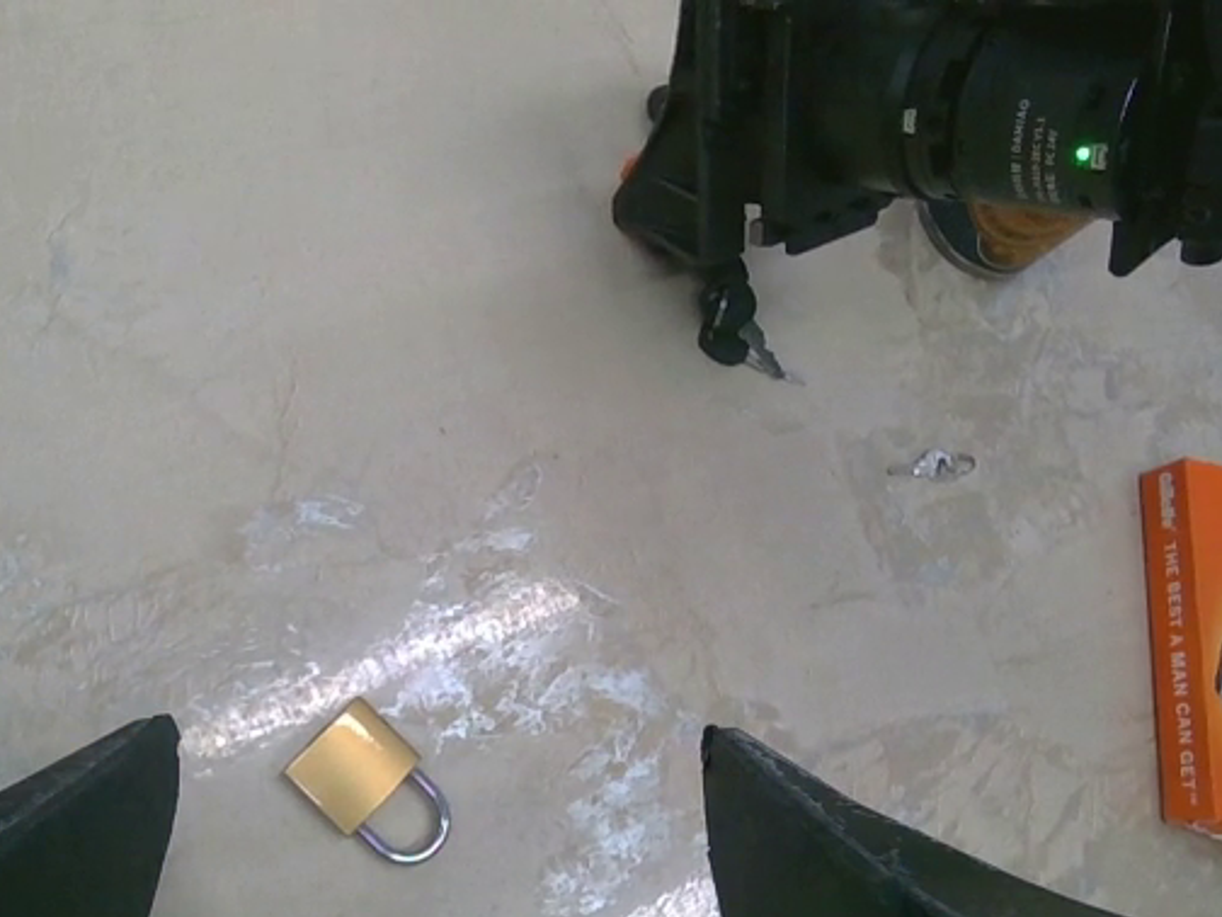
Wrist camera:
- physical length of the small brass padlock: 6 centimetres.
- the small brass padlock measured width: 4 centimetres.
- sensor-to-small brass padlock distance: 32 centimetres.
